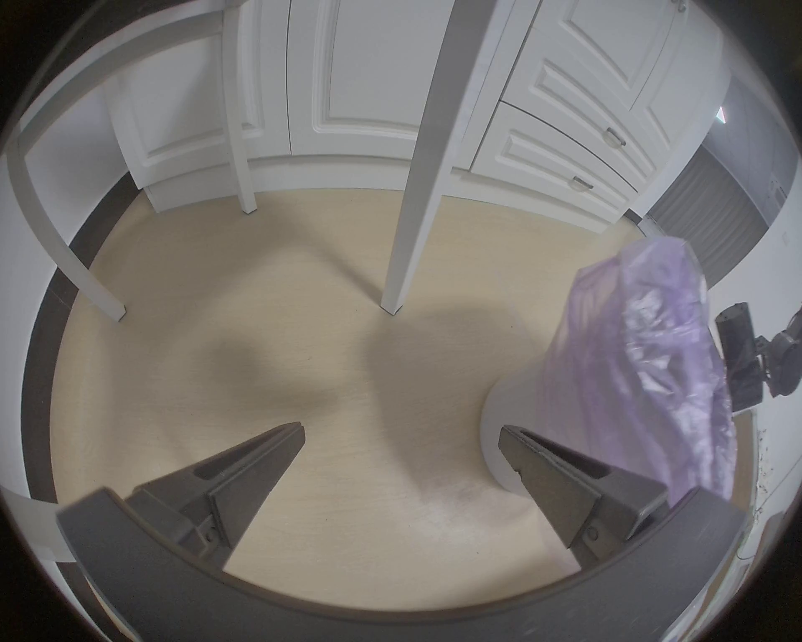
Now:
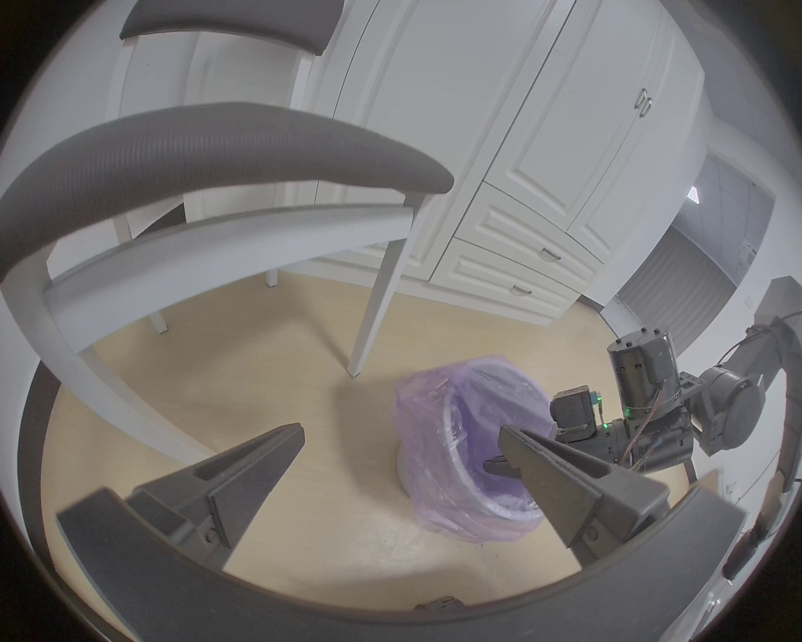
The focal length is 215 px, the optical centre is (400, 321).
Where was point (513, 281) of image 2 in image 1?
[574, 170]
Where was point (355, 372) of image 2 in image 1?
[395, 307]
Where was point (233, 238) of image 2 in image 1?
moved
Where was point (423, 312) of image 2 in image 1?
[467, 213]
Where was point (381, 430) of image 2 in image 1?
[453, 393]
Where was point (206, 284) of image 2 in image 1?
moved
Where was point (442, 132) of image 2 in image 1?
out of view
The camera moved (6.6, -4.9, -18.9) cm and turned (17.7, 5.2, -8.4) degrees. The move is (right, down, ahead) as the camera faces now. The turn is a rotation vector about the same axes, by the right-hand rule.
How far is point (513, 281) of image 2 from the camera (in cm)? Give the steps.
Match in image 1: (574, 170)
Lens distortion: too large to triangulate
Depth ~ 76.8 cm
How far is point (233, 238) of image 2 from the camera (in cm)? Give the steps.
Match in image 1: it moved, so can't triangulate
Depth ~ 9.2 cm
